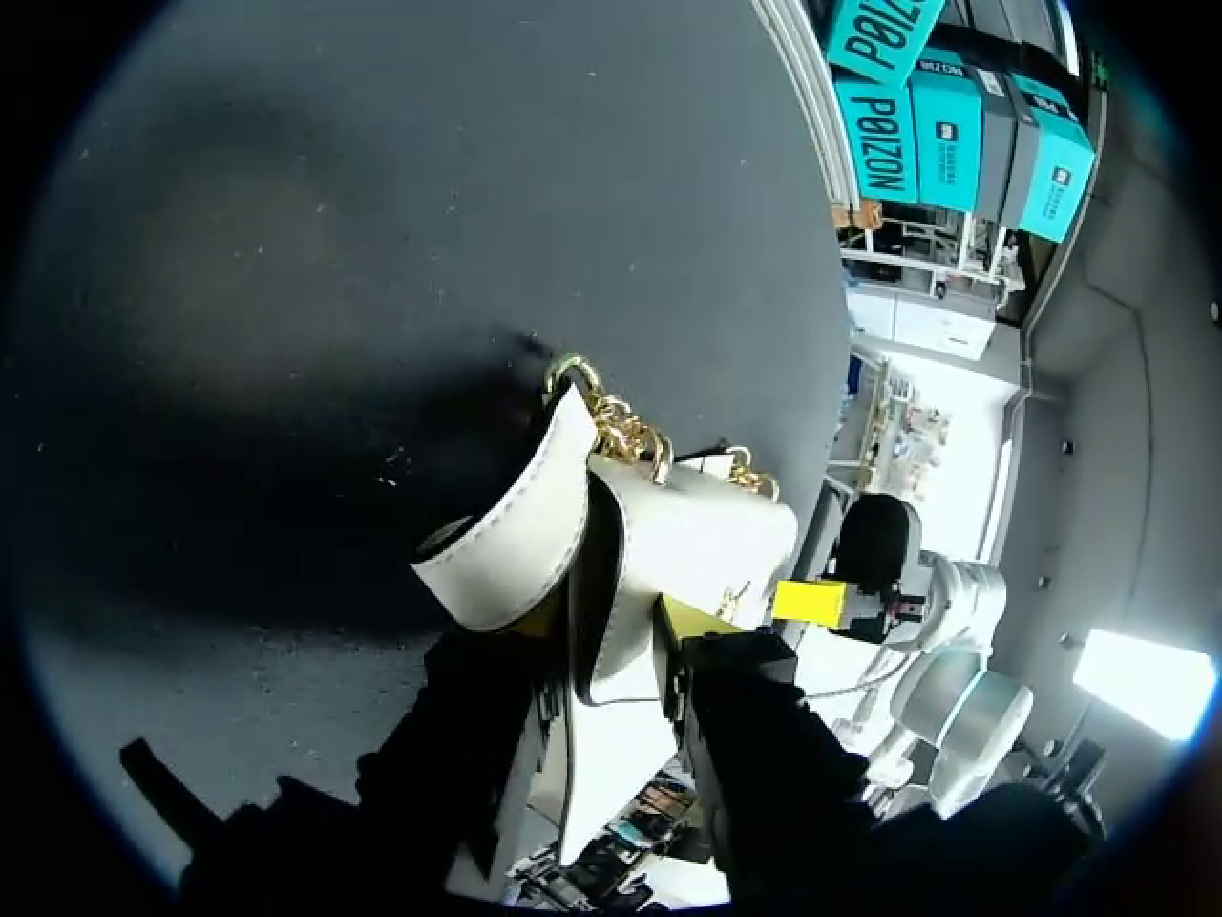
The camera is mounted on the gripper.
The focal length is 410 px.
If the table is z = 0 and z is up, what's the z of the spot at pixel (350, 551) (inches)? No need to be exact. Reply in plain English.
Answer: It's 0 inches up.
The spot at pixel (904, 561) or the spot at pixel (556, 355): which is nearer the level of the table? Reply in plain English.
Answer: It's the spot at pixel (556, 355).
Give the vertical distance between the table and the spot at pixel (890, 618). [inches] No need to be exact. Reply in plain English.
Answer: Its height is 5 inches.
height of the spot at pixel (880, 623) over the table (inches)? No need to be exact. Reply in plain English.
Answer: Its height is 5 inches.
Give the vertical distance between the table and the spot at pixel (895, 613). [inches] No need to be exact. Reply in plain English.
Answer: Its height is 5 inches.
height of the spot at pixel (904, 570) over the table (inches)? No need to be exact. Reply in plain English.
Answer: Its height is 5 inches.
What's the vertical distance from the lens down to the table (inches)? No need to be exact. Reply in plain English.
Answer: It's 3 inches up.
